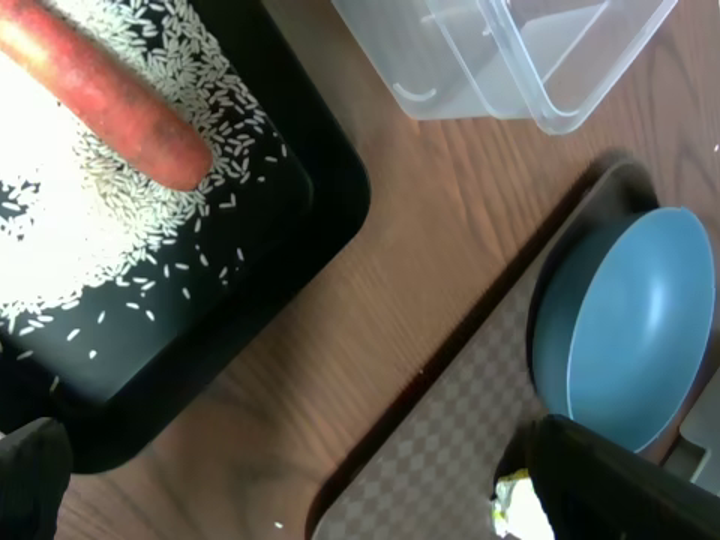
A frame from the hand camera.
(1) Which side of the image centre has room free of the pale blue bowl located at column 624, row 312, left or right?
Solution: left
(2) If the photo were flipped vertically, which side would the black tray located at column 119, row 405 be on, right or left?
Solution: left
